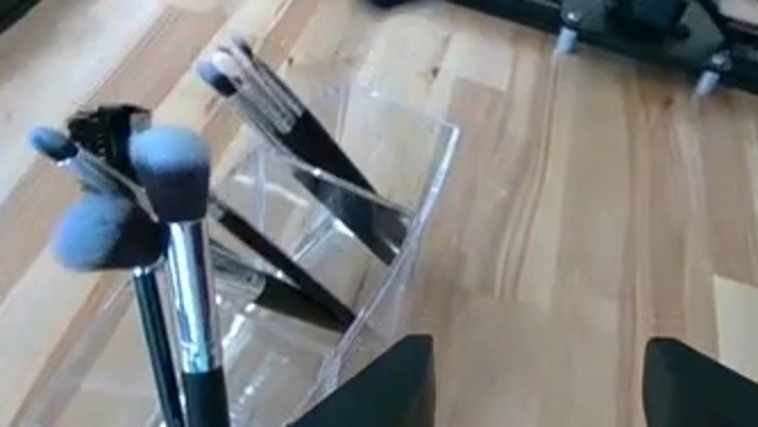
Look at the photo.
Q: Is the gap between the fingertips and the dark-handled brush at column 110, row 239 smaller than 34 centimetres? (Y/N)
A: Y
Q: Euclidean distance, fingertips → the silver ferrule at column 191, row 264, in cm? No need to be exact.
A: Approximately 13 centimetres.
